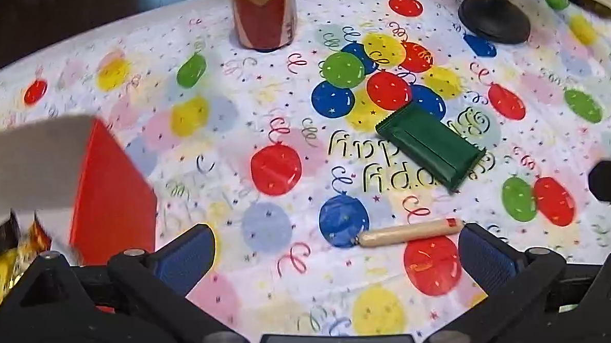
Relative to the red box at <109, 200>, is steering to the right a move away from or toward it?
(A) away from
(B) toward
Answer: (A)
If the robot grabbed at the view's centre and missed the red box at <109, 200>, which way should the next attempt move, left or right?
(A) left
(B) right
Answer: (A)
